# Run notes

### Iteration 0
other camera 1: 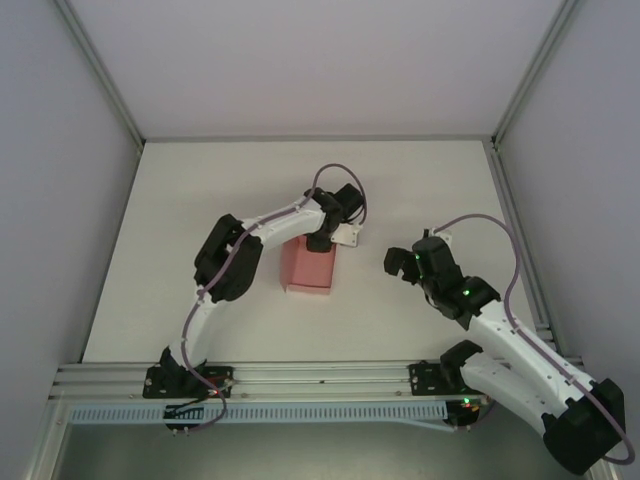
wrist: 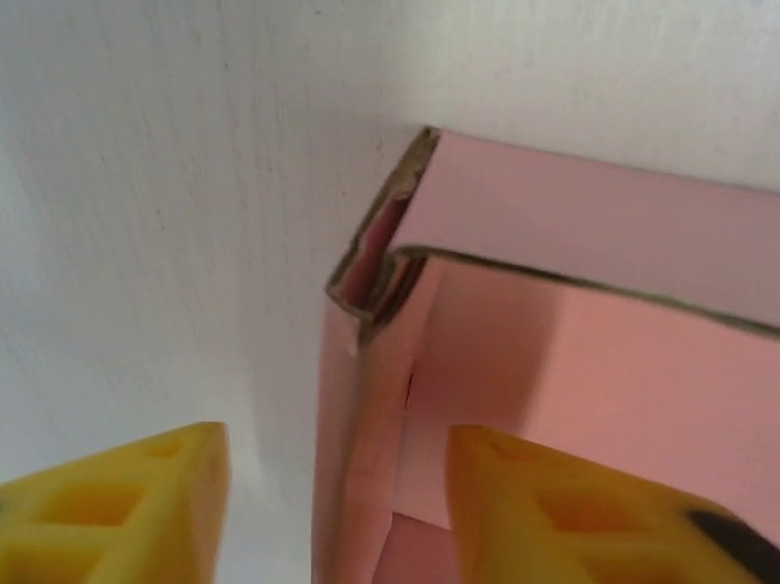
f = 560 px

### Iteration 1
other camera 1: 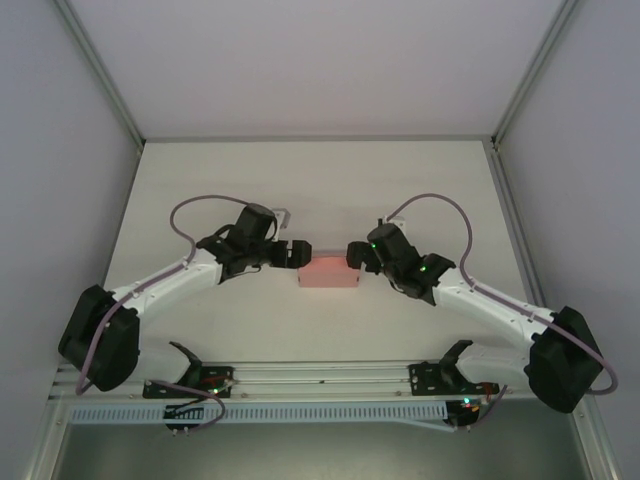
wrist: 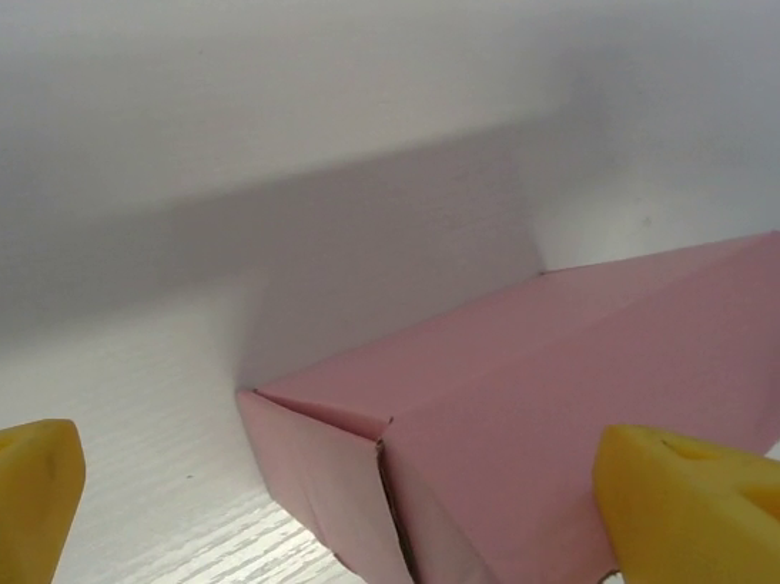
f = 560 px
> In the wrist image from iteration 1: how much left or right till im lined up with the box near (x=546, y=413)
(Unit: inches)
Looks like 1.6 inches to the right.
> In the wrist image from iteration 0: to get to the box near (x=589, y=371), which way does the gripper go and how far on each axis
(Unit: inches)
You'd move 1.7 inches to the right, 0.4 inches up and 0.3 inches forward.
